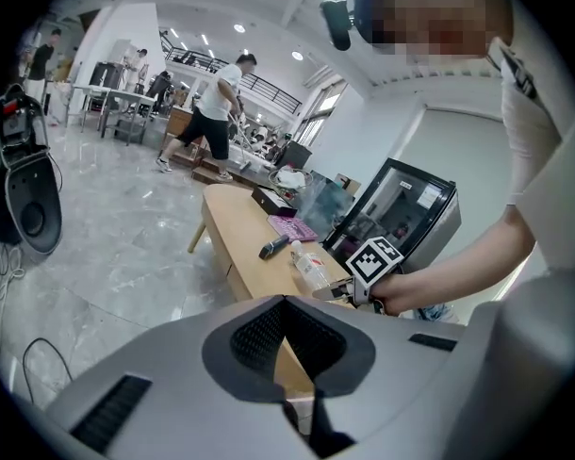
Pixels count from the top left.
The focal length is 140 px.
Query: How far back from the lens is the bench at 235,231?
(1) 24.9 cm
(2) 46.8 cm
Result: 2
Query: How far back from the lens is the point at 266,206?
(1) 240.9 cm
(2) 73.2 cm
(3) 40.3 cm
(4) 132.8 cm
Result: 2
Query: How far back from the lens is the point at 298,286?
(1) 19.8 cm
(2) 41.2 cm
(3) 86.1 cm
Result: 2
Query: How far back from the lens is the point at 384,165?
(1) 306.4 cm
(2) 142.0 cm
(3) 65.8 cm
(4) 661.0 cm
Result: 3
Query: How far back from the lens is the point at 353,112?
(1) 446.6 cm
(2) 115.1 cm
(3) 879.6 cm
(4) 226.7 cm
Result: 4
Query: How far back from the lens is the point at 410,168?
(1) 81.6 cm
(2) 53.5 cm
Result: 2
